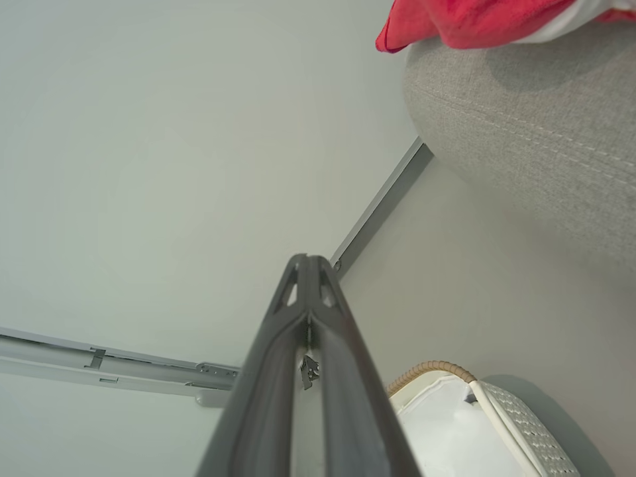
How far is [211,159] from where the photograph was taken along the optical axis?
23.13 inches

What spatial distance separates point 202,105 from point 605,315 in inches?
25.12

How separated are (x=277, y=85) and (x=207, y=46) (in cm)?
12.4

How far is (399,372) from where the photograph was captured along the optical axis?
0.614 meters

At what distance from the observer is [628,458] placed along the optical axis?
335 millimetres

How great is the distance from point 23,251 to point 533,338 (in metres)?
0.869

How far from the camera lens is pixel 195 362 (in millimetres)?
863

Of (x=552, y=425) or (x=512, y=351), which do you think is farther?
(x=512, y=351)

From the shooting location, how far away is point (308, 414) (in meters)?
0.794

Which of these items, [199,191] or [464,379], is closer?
[464,379]

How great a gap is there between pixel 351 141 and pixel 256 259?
32.8 cm

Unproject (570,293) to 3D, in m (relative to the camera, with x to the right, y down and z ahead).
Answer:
(0.328, 0.071, 0.434)

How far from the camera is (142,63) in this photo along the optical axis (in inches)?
18.80

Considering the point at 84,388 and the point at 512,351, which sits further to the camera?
the point at 84,388

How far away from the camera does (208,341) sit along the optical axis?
833mm

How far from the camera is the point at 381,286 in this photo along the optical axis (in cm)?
73.1

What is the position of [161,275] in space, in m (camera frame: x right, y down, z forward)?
(-0.343, 0.083, 0.690)
